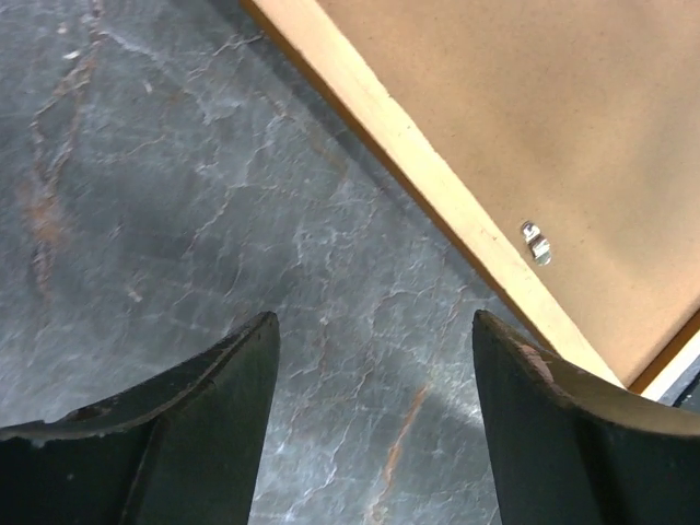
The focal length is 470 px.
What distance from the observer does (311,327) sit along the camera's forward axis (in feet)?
0.647

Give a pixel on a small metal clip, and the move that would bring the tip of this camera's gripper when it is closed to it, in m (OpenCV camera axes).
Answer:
[534, 243], offset (0.074, -0.028, 0.055)

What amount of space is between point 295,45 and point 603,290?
18.1 centimetres

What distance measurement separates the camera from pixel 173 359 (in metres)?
0.184

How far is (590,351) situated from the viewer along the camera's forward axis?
0.222 metres

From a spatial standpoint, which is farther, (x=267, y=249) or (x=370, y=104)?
(x=267, y=249)

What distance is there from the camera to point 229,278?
0.181m

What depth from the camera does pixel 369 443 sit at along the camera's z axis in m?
0.224

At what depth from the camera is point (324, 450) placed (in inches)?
8.56

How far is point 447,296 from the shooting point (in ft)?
0.697

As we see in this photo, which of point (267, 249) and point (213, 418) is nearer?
point (213, 418)

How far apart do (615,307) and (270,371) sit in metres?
0.184

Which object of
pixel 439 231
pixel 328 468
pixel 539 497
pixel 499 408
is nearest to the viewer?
pixel 539 497

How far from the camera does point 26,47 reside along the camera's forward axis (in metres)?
0.144

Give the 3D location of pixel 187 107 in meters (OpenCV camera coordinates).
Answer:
(-0.054, -0.052, 0.161)

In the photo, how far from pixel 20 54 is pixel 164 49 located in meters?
0.039

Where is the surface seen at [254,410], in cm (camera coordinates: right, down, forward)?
(-2.4, 3.7, 11.9)

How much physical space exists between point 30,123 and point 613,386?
0.569 ft
